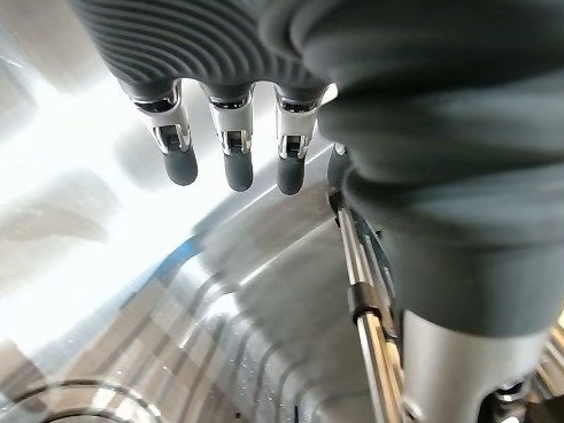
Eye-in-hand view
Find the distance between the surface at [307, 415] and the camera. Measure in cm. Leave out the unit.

38.0

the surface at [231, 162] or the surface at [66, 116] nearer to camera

surface at [231, 162]

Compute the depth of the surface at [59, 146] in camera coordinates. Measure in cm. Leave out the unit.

27.4

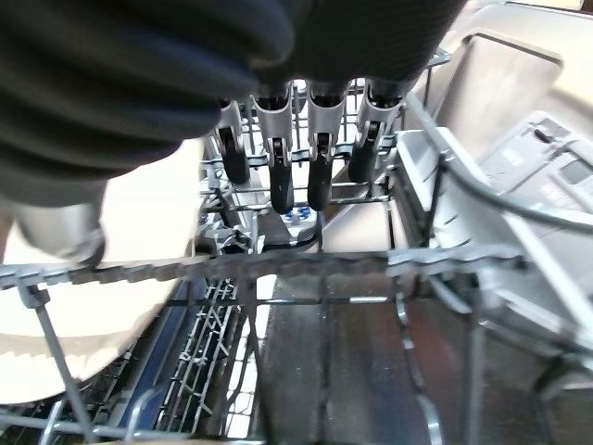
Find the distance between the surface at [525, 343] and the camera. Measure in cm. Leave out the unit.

14.5

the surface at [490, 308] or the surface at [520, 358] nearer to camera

surface at [490, 308]

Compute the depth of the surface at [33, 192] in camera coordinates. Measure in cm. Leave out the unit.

7.7

